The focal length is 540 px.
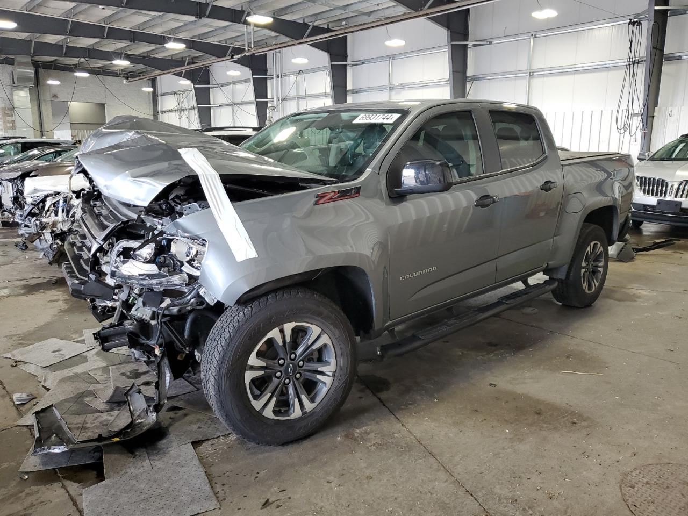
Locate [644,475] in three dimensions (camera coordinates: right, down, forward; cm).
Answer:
(139, 101, 251)

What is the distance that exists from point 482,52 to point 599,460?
1457cm

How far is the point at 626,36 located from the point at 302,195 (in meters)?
12.6

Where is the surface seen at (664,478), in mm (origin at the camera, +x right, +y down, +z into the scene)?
(1466, 1011, 2486)

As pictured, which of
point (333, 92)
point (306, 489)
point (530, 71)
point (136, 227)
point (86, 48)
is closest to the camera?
point (306, 489)

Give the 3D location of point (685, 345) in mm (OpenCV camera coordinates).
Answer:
(2576, 663, 4094)

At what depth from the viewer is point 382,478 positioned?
2506 millimetres

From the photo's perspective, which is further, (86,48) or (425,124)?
(86,48)

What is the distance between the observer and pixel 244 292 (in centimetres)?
242

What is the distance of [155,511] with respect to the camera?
7.41 ft

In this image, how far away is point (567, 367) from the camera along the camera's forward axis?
372 cm

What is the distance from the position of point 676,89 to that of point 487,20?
17.6ft

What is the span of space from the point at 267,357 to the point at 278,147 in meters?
1.62

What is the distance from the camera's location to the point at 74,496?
2.38 m

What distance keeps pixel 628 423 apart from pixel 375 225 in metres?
1.77

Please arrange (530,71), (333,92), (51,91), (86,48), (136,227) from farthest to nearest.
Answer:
(51,91), (86,48), (333,92), (530,71), (136,227)

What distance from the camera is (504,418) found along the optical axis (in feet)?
9.97

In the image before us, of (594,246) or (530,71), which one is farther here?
(530,71)

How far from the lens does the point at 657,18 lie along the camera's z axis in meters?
11.1

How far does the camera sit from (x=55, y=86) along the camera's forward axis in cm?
2717

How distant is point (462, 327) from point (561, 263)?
140cm

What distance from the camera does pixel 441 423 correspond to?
9.82 feet

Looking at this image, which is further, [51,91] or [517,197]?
[51,91]
